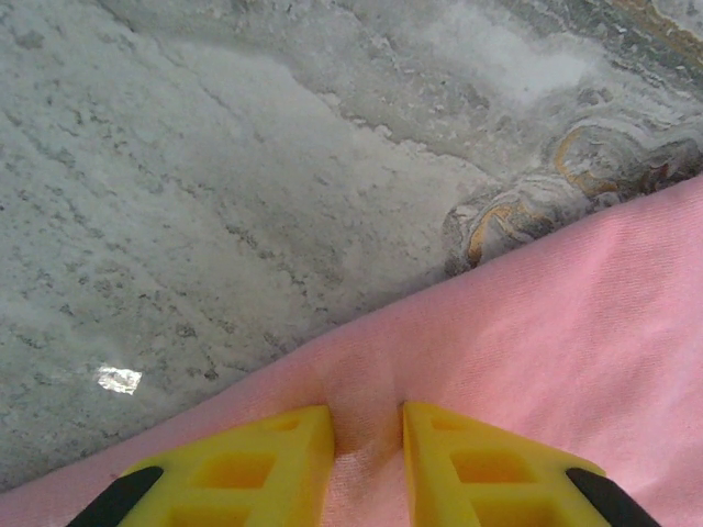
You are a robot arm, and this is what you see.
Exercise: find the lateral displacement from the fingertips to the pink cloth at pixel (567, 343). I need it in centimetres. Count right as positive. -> 4.3
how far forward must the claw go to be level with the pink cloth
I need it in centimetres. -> 0.7
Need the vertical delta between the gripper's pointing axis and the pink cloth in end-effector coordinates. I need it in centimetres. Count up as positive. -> 1.7
